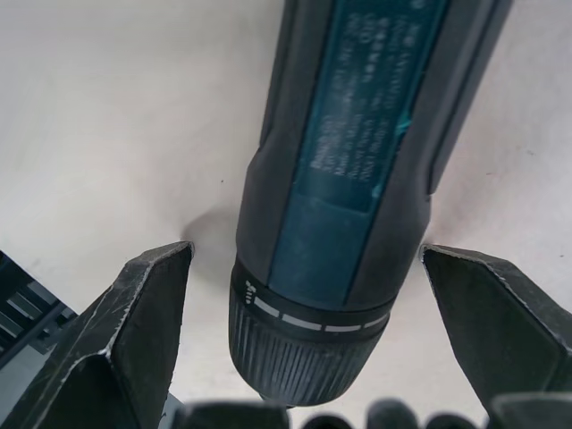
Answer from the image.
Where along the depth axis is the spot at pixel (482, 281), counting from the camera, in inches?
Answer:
Roughly 2.9 in
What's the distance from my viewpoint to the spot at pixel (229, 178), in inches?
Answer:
Roughly 3.7 in
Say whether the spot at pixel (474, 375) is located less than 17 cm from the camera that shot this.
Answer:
Yep
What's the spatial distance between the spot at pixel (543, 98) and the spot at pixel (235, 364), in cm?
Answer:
Roughly 9.9 cm
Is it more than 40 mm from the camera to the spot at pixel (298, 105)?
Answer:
Yep
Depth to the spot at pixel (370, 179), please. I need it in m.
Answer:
Roughly 0.065 m
